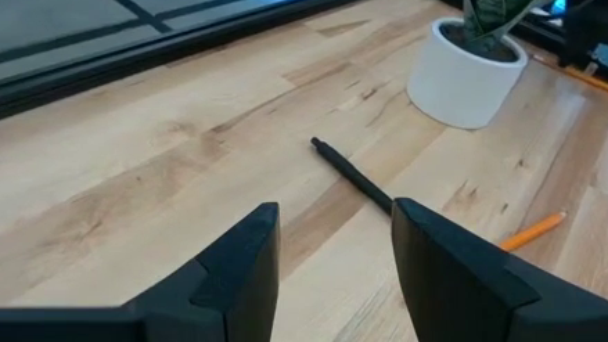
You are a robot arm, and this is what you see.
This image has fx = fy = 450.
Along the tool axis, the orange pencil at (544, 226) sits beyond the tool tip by 217 mm.
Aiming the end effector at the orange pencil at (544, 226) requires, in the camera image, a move down.
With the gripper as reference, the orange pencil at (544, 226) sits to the right.
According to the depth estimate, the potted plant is 405 mm from the camera.
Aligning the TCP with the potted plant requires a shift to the right.
